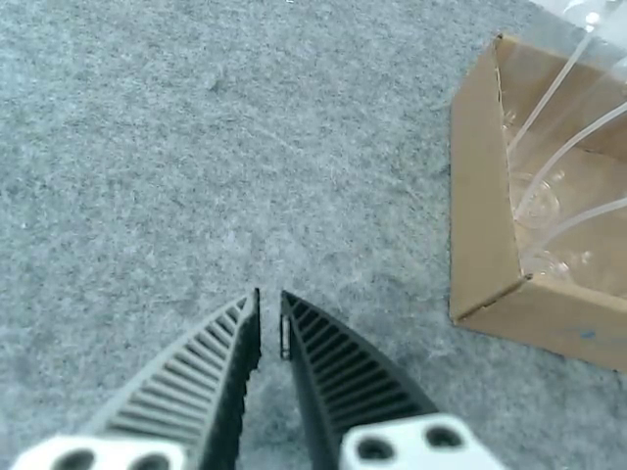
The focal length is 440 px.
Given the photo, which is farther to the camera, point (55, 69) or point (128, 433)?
point (55, 69)

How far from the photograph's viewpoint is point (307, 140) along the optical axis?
24.8 centimetres

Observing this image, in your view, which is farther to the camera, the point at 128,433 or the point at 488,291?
the point at 488,291

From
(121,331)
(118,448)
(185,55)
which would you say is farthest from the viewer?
(185,55)

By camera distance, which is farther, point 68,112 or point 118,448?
point 68,112

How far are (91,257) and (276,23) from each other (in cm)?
19.5

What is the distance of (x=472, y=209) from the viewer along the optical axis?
217mm

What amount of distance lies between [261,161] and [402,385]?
162mm

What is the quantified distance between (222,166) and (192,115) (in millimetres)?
37

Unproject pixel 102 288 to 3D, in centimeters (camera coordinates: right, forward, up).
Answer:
(-8.7, 18.4, -2.0)

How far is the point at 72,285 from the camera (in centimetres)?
18.3

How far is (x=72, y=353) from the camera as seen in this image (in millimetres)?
171

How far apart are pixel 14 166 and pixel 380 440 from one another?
0.205 metres

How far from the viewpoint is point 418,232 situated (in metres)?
0.229

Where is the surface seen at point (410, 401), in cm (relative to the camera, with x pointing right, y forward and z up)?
(2.0, 9.0, -3.3)

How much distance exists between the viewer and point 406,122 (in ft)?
0.877

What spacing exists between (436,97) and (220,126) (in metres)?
0.142

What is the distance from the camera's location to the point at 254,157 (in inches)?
9.16

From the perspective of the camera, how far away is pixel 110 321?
7.03 inches

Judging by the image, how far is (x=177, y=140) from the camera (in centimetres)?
22.6

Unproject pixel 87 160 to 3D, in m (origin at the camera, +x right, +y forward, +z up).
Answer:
(-0.106, 0.211, 0.038)

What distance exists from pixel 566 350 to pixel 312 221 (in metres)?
0.134

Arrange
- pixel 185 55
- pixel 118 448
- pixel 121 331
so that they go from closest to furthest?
pixel 118 448 → pixel 121 331 → pixel 185 55
